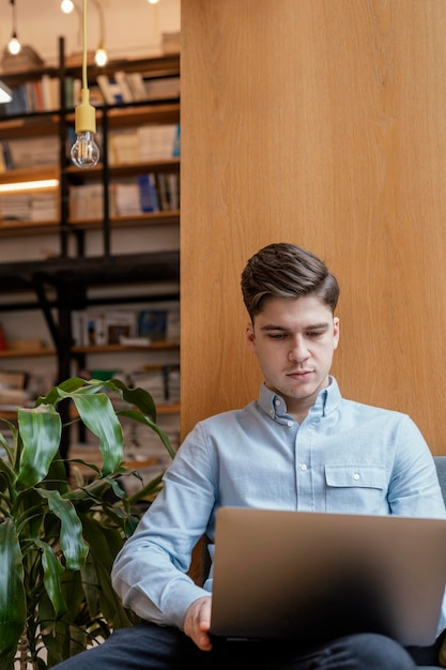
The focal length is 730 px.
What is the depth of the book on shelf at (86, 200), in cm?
460.5
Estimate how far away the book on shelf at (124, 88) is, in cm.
465.6
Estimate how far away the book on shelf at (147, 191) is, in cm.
456.2
